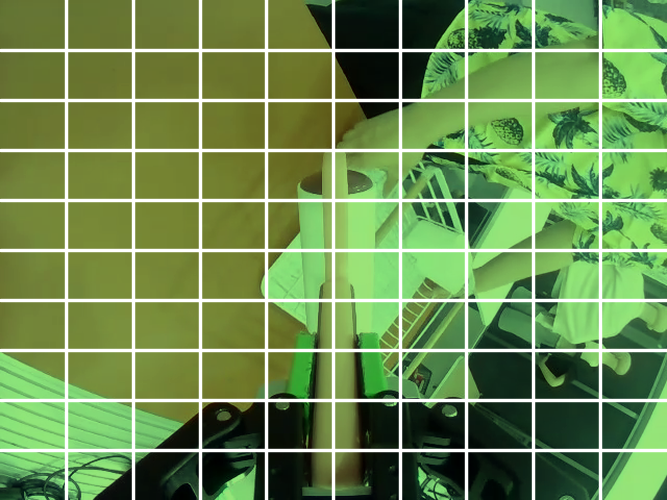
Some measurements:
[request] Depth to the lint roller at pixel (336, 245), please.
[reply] about 6.9 inches
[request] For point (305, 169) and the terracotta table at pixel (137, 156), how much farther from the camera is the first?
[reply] about 7.3 inches
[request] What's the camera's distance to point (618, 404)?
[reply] about 125.9 inches
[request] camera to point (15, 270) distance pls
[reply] about 12.1 inches
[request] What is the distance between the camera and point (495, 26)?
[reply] about 18.9 inches
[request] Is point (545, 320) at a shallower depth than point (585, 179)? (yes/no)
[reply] no
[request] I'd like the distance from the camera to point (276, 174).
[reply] about 20.6 inches
